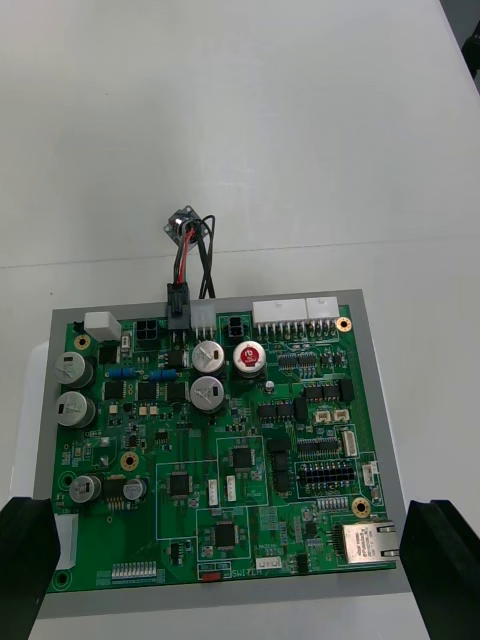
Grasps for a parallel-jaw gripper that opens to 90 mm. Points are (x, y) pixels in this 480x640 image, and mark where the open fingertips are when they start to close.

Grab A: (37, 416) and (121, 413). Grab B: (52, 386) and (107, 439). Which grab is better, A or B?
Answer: A

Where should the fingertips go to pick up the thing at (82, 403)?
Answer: [[41, 434], [115, 390]]

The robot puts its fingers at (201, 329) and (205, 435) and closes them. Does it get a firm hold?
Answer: Yes

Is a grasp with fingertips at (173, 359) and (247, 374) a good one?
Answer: No

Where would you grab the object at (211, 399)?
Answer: [[209, 427], [211, 335]]

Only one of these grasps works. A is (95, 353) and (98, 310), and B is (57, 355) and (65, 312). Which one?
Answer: A

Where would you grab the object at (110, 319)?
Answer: [[103, 358], [110, 305]]

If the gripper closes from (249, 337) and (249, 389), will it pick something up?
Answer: Yes

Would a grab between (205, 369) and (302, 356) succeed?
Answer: No

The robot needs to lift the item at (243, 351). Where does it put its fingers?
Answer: [[245, 324], [254, 404]]

